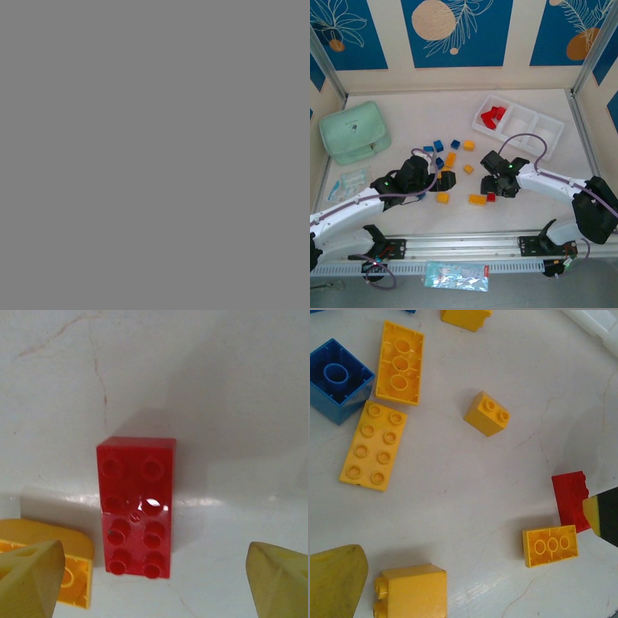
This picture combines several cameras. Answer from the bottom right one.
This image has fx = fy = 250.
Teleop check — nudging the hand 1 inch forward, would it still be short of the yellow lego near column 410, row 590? Yes.
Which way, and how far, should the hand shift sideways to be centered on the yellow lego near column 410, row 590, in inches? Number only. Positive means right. -2.0
